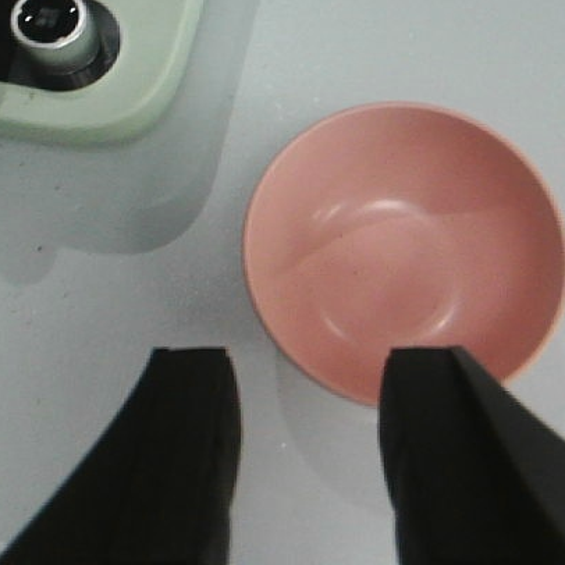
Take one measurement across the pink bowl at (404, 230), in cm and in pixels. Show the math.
Physical size ≈ 13.7 cm
Edges: (246, 278), (559, 218)
Apparent size = √((559 − 246)² + (278 − 218)²) = 319 px
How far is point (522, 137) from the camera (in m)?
0.367
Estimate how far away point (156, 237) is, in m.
0.346
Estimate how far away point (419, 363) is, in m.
0.108
